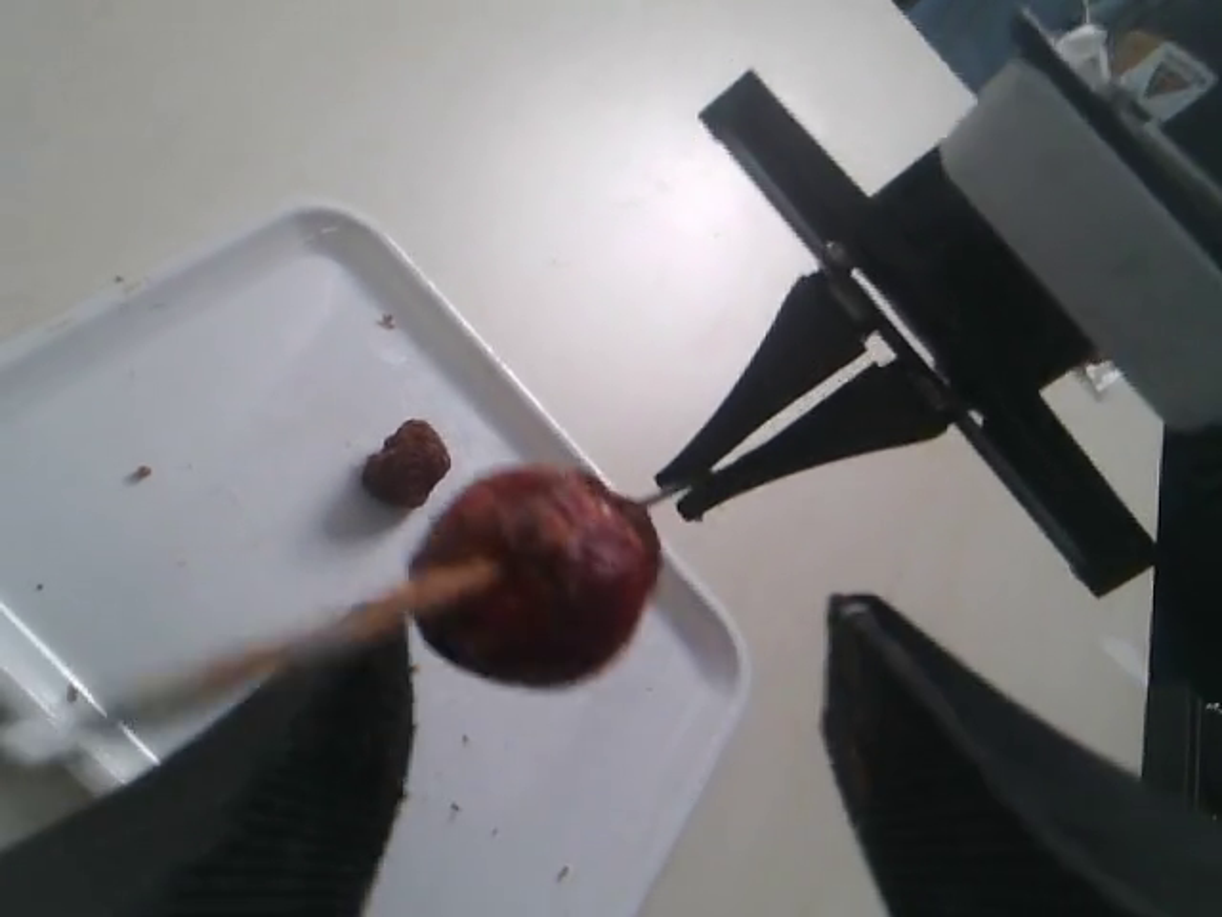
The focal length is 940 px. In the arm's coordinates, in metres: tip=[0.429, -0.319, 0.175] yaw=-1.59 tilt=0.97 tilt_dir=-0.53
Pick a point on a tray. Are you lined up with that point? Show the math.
Tray: pixel (243, 373)
Going straight down, the gripper lands at: (194, 775)
Gap right in the picture ≈ -0.007 m (measured parallel to the ground, though from here the point appears right of the landing spot)
Gap up in the picture ≈ 0.127 m
Picture right, in the arm's axes = (cos(yaw), sin(yaw)) = (cos(-1.59), sin(-1.59)) = (-0.019, -1.000)
Picture up, in the arm's axes = (-sin(yaw), cos(yaw)) = (1.000, -0.019)
Move = gap right · picture right + gap up · picture up = -0.007 · (-0.019, -1.000) + 0.127 · (1.000, -0.019) = (0.127, 0.005) m
New position = tip + move = (0.429, -0.319) + (0.127, 0.005) = (0.556, -0.314) m
Length of the move = √(0.127² + 0.005²) = 0.127 m
Lined up (within 0.02 m)? 0.127 ≥ 0.02, so no
